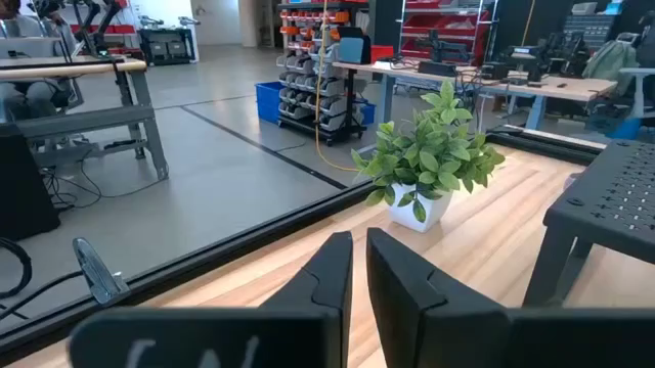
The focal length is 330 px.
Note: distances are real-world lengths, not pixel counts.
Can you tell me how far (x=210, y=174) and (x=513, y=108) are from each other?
3.47 metres

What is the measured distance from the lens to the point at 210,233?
1866 mm

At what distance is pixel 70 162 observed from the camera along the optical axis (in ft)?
7.60

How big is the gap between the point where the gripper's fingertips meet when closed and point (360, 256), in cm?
27.5

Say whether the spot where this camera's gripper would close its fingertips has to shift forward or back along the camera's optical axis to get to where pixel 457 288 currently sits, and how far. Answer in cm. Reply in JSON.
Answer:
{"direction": "back", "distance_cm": 4.4}

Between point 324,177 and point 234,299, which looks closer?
point 234,299

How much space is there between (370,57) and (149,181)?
196.2cm

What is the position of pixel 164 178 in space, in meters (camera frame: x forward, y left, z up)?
(2.483, 1.249, 0.064)

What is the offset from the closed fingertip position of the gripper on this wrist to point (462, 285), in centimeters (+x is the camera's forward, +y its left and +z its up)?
(-4.3, -1.7, -0.1)

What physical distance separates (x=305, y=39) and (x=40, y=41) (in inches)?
78.79

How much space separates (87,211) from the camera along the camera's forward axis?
6.744 ft

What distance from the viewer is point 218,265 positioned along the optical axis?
355 millimetres

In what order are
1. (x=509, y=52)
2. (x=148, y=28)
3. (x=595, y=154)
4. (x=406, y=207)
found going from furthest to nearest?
(x=148, y=28) > (x=509, y=52) > (x=595, y=154) > (x=406, y=207)

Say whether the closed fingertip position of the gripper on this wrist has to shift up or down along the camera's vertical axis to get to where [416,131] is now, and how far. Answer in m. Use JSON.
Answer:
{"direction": "up", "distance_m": 0.078}

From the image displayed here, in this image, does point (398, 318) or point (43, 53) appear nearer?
point (398, 318)

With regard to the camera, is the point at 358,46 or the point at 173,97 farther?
the point at 173,97

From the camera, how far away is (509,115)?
3704 mm

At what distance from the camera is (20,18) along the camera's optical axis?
210.1cm

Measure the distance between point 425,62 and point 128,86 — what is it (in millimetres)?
2078

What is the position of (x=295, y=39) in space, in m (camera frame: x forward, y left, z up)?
(3.391, 0.359, 1.517)

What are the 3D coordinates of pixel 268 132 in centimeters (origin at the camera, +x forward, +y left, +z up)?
(348.7, 64.7, 57.4)

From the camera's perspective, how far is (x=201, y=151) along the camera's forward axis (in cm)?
296.3

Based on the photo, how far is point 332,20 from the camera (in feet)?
9.03

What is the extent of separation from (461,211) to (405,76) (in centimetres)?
201.0

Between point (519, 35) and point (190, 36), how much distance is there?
4883 millimetres

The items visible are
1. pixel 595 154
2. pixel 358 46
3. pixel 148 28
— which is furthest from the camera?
pixel 148 28

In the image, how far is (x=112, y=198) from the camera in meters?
2.19
